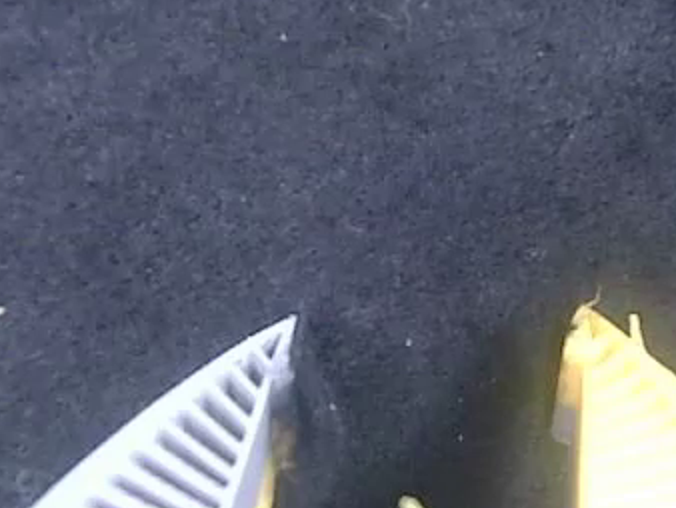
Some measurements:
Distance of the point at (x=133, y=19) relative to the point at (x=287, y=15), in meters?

It comes to 0.020 meters.

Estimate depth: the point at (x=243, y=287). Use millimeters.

Roughly 125 millimeters.

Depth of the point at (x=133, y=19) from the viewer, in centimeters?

Around 11.9 centimeters.

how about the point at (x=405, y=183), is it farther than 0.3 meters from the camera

No

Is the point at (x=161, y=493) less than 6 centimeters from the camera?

No

